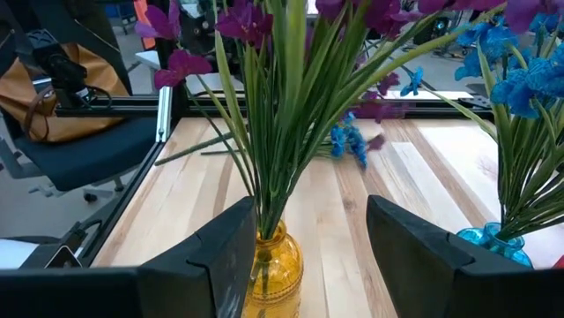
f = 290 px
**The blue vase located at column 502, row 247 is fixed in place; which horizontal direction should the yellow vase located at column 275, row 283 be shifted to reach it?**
right

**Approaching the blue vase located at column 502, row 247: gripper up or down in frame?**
down

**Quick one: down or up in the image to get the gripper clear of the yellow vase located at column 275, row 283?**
up

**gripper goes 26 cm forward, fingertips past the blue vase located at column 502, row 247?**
yes

